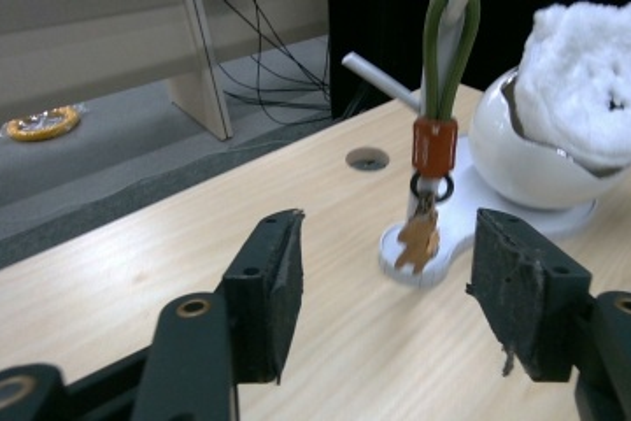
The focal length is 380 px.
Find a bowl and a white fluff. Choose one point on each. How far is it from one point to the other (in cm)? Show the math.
Bowl: pixel (526, 169), depth ≈ 29.4 cm
White fluff: pixel (596, 100), depth ≈ 28.5 cm
Gap across the image ≈ 7.1 cm
Depth gap = 29.4 − 28.5 = 0.9 cm
Distance = √(gap across the image² + depth gap²) = √(7.1² + 0.9²) = 7.2 cm
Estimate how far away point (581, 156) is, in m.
0.28
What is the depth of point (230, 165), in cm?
152.6
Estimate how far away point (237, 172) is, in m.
0.41
